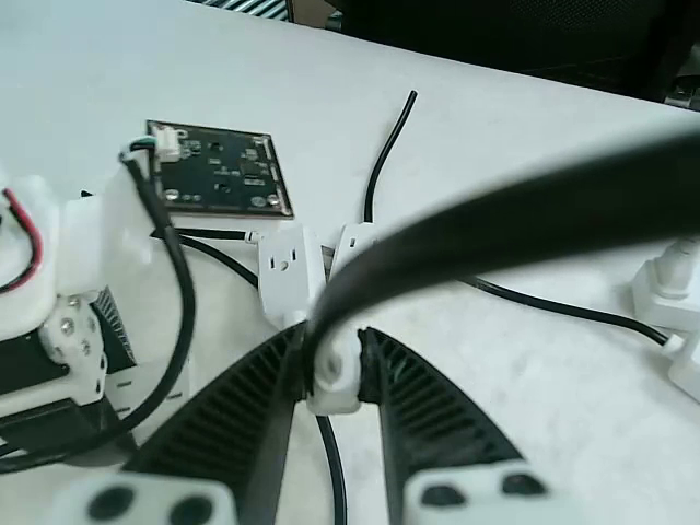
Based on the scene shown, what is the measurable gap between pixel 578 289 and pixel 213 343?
193 millimetres

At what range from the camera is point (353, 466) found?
0.21 meters

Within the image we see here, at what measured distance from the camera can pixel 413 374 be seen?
0.354 ft

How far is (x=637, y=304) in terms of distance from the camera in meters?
0.25

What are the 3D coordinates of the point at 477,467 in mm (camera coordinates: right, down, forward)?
(18, 33, 80)

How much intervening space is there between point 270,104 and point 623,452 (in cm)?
31.6

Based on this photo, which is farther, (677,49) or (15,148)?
(677,49)

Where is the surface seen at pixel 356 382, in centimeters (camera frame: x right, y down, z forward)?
(-0.2, 2.9, 11.9)

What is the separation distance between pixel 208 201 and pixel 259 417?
20.3 centimetres

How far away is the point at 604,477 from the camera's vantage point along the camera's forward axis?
0.675 ft

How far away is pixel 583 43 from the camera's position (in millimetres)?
531

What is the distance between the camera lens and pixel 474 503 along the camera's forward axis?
71mm

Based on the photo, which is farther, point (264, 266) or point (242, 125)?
point (242, 125)

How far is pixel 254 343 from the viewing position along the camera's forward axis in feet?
0.80

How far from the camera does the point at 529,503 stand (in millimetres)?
71

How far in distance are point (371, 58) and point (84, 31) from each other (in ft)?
0.87

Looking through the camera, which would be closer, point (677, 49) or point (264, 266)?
point (264, 266)

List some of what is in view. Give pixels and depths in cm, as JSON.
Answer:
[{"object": "small white plug", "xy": [334, 383], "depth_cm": 11.9}]
